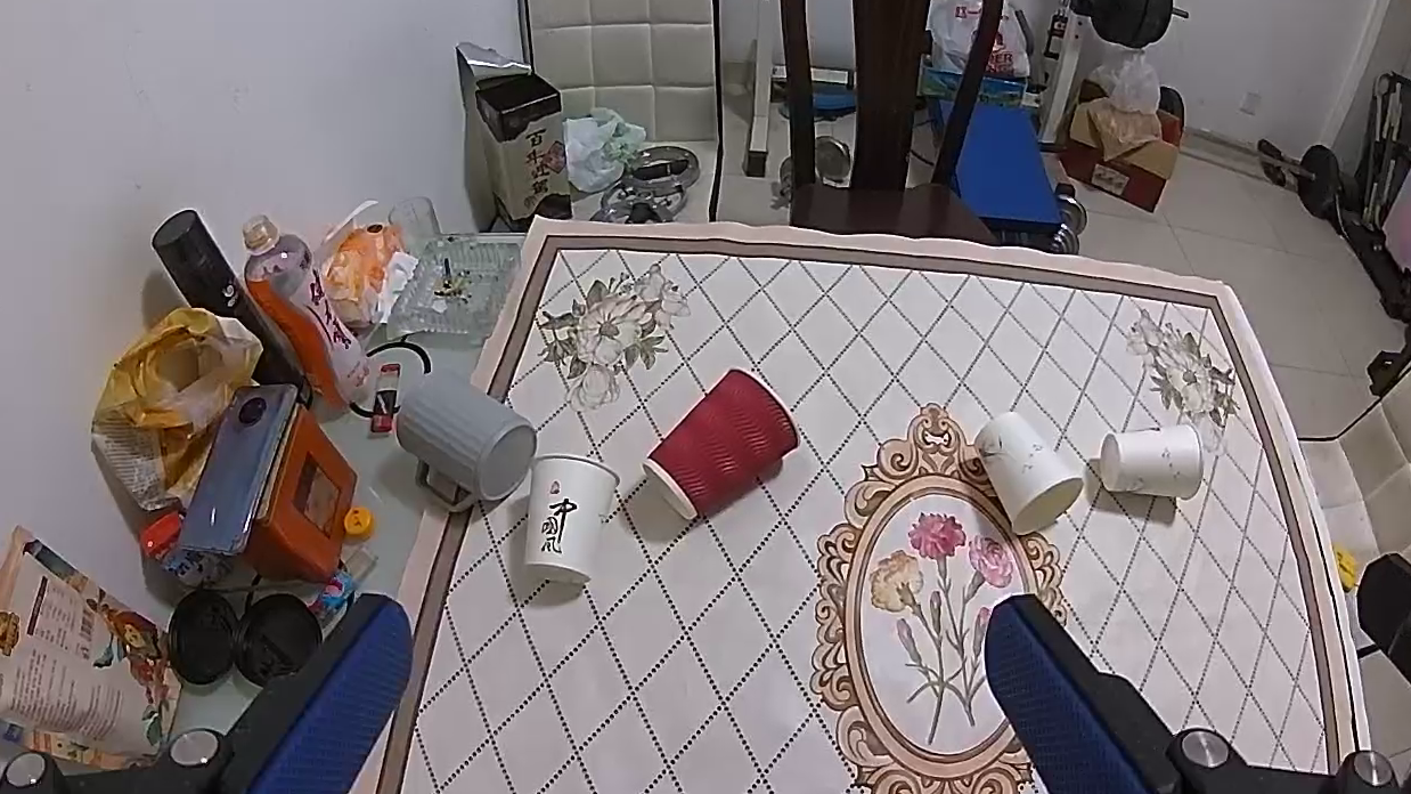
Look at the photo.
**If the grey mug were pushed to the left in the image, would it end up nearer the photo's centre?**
no

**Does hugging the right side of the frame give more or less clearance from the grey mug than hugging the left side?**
more

